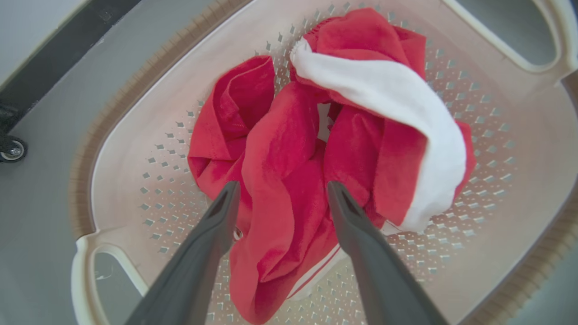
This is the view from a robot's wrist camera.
[request] So how much further back is point (453, 43) than point (402, 86), then?
1: 1.0 in
2: 2.0 in
3: 3.9 in
4: 7.7 in
[reply] 2: 2.0 in
[request] Let me know whether point (362, 165) is farther from the camera than 12 in.
1: No
2: Yes
[reply] 1: No
[request] At what distance from the camera does point (170, 164) appear?
1: 13.6 in
2: 8.4 in
[reply] 2: 8.4 in
[request] Which object, point (116, 255) or point (144, 138), has more distance to the camera?
1: point (144, 138)
2: point (116, 255)
[reply] 1: point (144, 138)
[request] Is the gap between the camera and point (515, 132) smaller than 3 in?
1: No
2: Yes
[reply] 1: No
[request] Using depth, how far is point (515, 132) from point (453, 43)?
1: 1.7 in
2: 3.0 in
[reply] 2: 3.0 in
